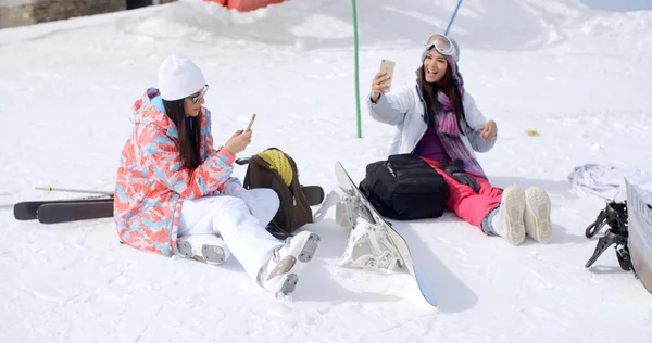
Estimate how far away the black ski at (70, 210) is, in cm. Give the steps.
Endpoints: (36, 214), (113, 209)
Actual span ≈ 39.2 cm
Span in the image = √((113 - 36)² + (214 - 209)²) = 77 px
Focal length ≈ 750 px
Depth = focal length · actual span / span in the image = 750 · 39.2 / 77 = 381.8 cm
